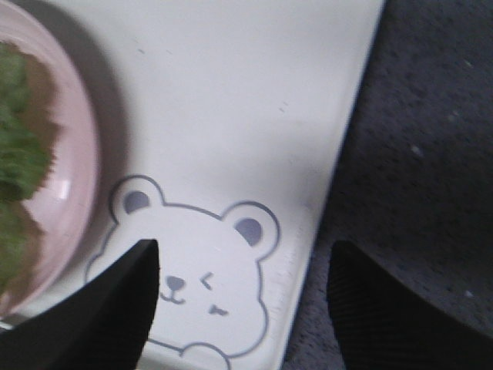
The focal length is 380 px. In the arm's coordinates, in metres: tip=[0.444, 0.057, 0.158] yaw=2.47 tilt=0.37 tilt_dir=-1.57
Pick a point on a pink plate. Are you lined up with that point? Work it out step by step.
Pink plate: pixel (60, 207)
Going straight down, the gripper lands at: (282, 215)
Offset right in the picture ≈ -0.138 m
Offset up in the picture ≈ -0.003 m
Picture right, in the arm's axes = (cos(yaw), sin(yaw)) = (cos(2.47), sin(2.47)) = (-0.783, 0.622)
Picture up, in the arm's axes = (-sin(yaw), cos(yaw)) = (-0.622, -0.783)
Move = offset right · picture right + offset up · picture up = -0.138 · (-0.783, 0.622) + (-0.003) · (-0.622, -0.783) = (0.110, -0.083) m
Goal = tip + move = (0.444, 0.057) + (0.110, -0.083) = (0.554, -0.026) m
Distance to move = √(0.110² + (-0.083)²) = 0.138 m
Lined up (within 0.02 m)? 0.138 ≥ 0.02, so no
